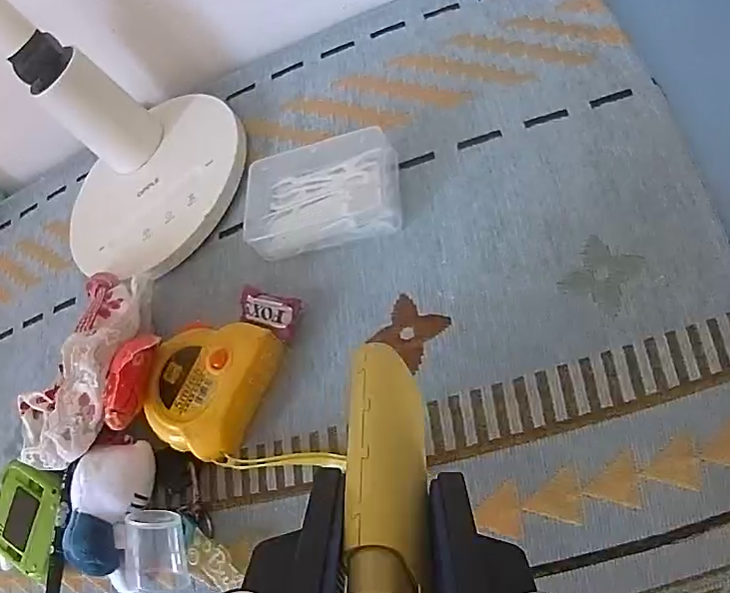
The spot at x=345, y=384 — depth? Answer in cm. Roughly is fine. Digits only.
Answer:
31
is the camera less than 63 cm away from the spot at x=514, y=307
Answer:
yes
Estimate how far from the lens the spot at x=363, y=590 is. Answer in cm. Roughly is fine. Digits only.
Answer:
9
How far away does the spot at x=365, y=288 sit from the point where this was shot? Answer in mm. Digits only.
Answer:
328
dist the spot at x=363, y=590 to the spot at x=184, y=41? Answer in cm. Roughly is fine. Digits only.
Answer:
43
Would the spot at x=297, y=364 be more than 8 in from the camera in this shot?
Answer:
yes
